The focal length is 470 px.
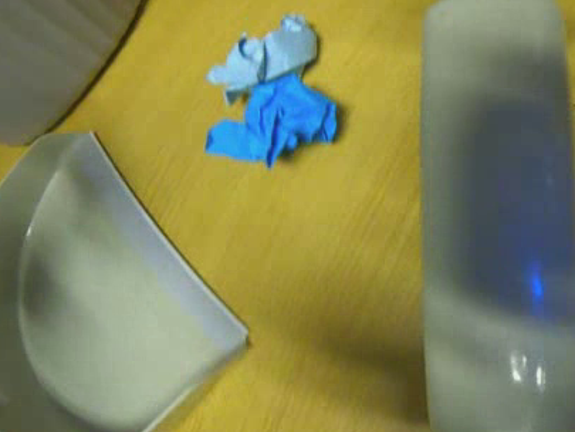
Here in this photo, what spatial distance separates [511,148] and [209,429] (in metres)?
0.203

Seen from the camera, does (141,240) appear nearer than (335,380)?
No

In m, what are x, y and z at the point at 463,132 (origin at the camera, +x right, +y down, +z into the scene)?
(0.037, -0.021, 0.092)

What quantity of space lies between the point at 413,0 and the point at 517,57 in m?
0.151

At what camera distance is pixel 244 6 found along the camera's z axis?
26.9 centimetres

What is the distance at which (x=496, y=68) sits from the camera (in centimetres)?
9.0

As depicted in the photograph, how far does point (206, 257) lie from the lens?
0.225m

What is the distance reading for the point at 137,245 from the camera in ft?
0.821

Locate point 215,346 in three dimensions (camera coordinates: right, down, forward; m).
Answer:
(-0.040, 0.068, 0.214)

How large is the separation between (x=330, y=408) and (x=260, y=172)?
0.125 meters

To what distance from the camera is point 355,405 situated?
17.4 cm

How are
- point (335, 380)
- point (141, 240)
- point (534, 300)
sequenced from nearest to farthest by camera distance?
1. point (534, 300)
2. point (335, 380)
3. point (141, 240)

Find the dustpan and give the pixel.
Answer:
[80, 321]

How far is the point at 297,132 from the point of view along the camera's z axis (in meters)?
0.200

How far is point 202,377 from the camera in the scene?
21.4 cm

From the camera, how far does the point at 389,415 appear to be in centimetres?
16.7

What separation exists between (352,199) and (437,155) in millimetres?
97

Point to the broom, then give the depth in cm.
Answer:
(500,263), 8.2 cm
